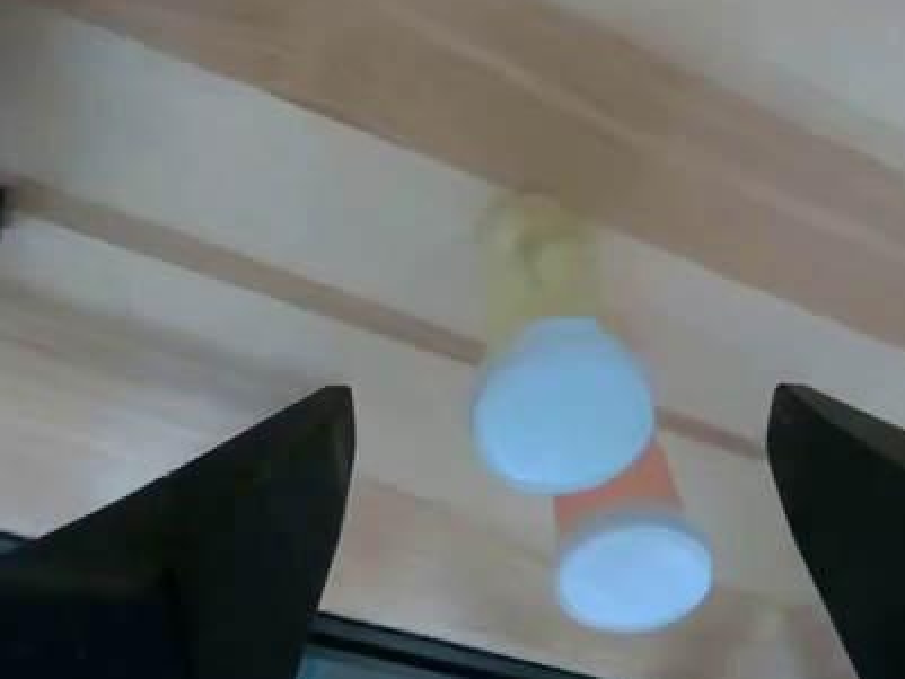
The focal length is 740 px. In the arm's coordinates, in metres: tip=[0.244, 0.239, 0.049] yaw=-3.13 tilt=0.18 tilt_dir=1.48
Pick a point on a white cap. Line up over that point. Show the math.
White cap: at (565, 393)
Spot straight below the gripper: (563, 416)
Offset right in the image ≈ 0.000 m
Offset up in the image ≈ 0.005 m
Image right, in the arm's axes = (cos(yaw), sin(yaw)) = (cos(-3.13), sin(-3.13)) = (-1.000, -0.012)
Image up, in the arm's axes = (-sin(yaw), cos(yaw)) = (0.012, -1.000)
Move = offset right * image right + offset up * image up = 0.000 * (-1.000, -0.012) + 0.005 * (0.012, -1.000) = (0.000, -0.005) m
New position = tip + move = (0.244, 0.239) + (0.000, -0.005) = (0.244, 0.234) m
Distance to move = sqrt(0.000^2 + (-0.005)^2) = 0.005 m
Lined up before the move (within 0.02 m)? 0.005 < 0.02, so yes
